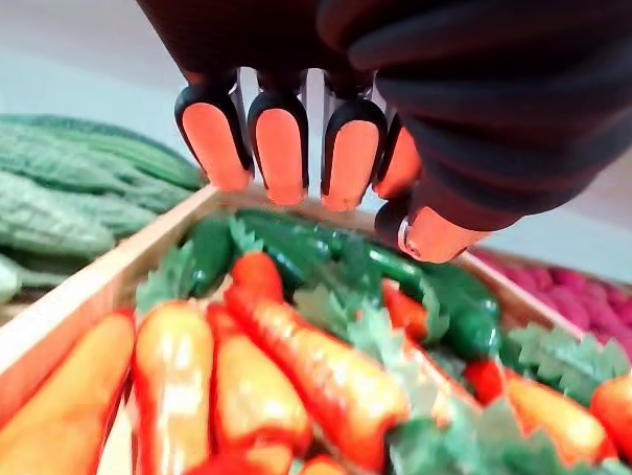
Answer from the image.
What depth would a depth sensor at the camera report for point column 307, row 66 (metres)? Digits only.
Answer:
0.084
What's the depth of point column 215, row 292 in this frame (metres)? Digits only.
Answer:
0.201
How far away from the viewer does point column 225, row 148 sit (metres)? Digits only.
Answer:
0.101
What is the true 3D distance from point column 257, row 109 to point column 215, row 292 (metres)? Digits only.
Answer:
0.138
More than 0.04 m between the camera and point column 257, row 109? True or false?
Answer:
True
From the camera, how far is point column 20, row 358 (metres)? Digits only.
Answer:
0.108
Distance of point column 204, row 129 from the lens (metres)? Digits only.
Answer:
0.096
